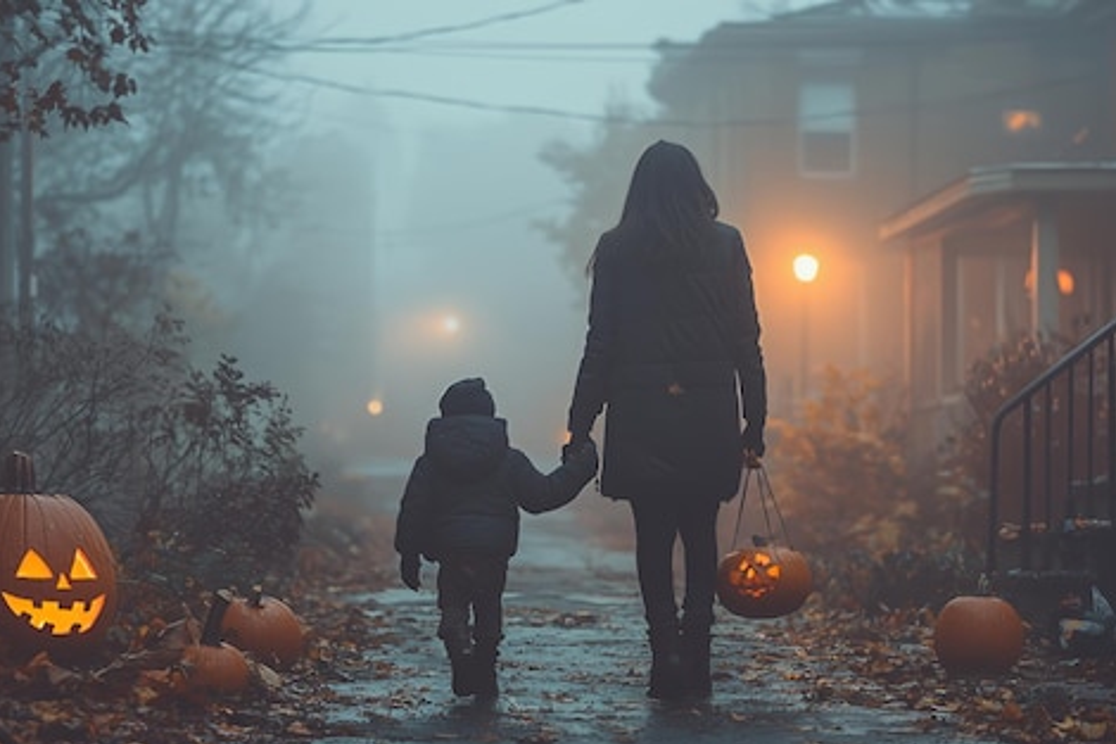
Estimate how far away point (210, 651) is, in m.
8.125
